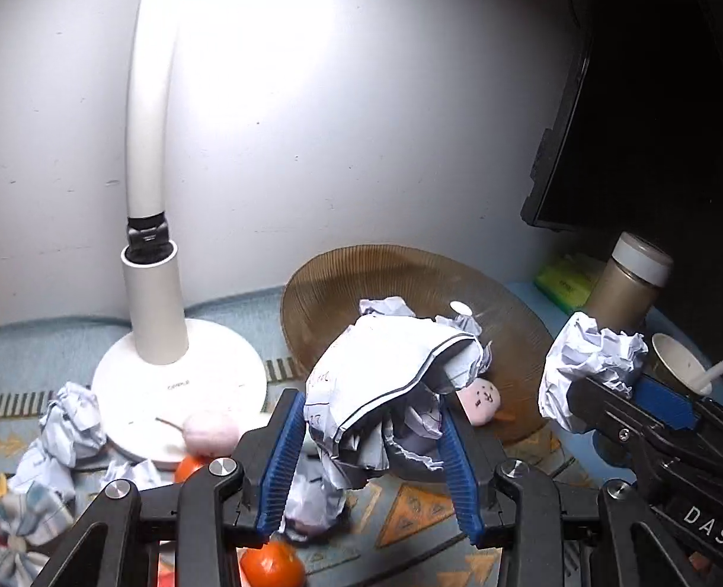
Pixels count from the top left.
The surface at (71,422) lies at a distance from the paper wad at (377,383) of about 23 cm.
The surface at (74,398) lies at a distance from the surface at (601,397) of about 31 cm.
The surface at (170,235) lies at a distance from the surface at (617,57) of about 49 cm.
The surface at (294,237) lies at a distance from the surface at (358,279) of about 9 cm.
